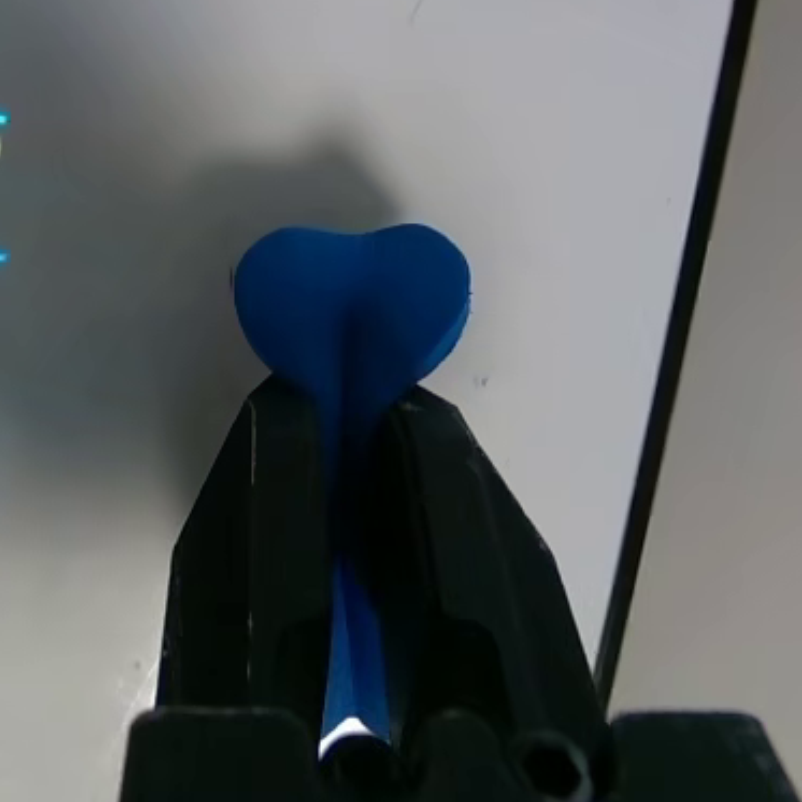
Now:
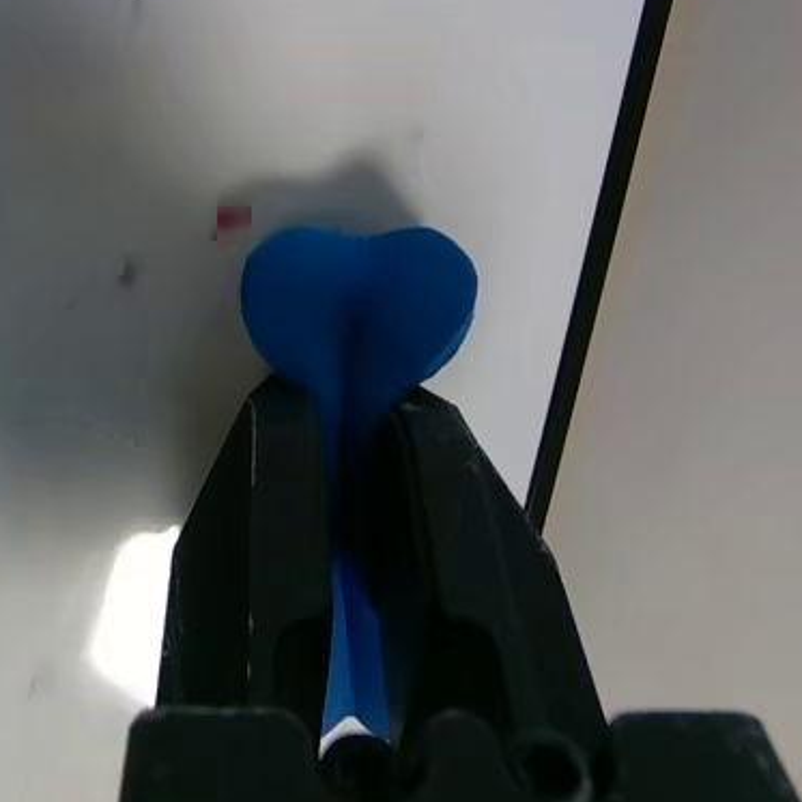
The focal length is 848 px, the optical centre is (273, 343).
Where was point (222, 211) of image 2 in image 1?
hidden
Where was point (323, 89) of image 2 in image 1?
hidden
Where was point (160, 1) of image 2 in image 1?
hidden
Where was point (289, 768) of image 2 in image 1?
on the gripper
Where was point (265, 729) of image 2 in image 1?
on the gripper
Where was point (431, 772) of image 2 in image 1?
on the gripper
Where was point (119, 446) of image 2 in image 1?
hidden
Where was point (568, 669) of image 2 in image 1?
on the gripper
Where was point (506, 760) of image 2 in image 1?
on the gripper
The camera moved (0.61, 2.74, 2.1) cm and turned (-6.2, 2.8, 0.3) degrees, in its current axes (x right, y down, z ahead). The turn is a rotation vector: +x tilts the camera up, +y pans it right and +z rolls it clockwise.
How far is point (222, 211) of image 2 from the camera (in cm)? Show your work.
Match in image 1: hidden, so can't triangulate
Estimated depth ≈ 12.5 cm
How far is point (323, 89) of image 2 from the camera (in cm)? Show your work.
Match in image 1: hidden, so can't triangulate
Estimated depth ≈ 12.5 cm
